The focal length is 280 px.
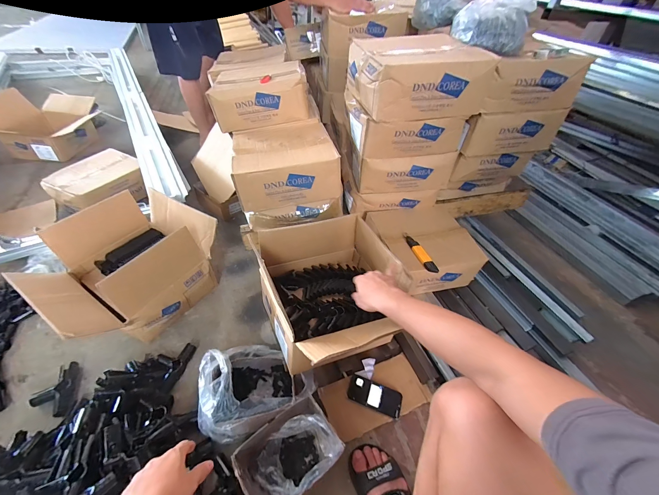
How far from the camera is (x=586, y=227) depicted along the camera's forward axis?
1362 mm

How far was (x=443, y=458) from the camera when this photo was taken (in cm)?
38.4

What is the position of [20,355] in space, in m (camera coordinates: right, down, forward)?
(-0.876, 0.306, 0.798)

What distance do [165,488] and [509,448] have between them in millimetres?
409

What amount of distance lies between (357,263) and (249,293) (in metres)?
0.400

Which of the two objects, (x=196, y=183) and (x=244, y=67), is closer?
(x=244, y=67)

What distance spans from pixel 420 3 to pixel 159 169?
1226 millimetres

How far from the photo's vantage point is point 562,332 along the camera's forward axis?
35.72 inches

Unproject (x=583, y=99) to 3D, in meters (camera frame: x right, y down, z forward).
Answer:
(1.816, -1.061, 2.016)

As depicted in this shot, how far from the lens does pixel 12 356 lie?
0.789 meters

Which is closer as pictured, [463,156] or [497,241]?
[463,156]

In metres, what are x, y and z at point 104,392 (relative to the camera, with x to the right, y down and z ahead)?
(-0.542, 0.348, 0.678)

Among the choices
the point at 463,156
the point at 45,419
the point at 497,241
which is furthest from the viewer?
the point at 497,241

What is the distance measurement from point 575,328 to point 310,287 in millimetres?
827

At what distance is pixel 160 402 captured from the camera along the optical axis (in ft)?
2.335

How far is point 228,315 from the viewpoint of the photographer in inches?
36.95

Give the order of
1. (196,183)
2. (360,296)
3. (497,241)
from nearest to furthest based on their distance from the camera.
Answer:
1. (360,296)
2. (497,241)
3. (196,183)

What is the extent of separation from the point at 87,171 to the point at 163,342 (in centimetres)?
94.9

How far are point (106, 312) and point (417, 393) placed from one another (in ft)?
2.904

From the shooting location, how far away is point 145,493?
1.043 ft

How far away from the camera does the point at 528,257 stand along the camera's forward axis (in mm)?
1236

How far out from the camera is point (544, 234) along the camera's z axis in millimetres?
1304

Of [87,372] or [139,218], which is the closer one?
[87,372]
